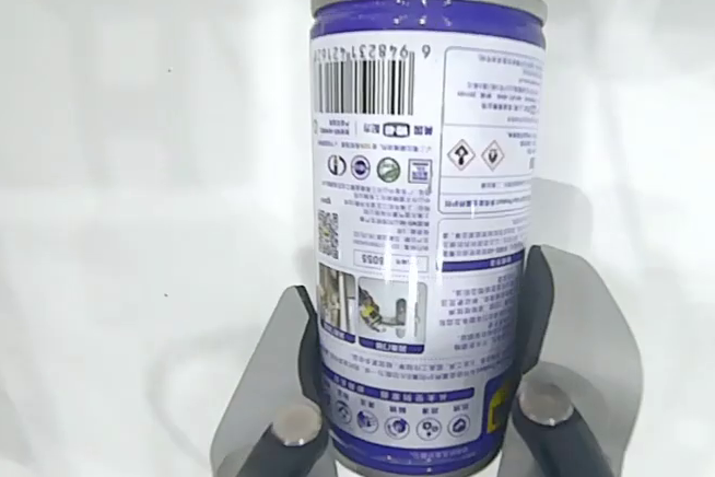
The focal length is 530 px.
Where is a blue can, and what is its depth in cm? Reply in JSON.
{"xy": [425, 72], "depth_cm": 8.4}
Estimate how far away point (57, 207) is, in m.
0.165
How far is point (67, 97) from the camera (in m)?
0.150
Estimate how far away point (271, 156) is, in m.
0.143
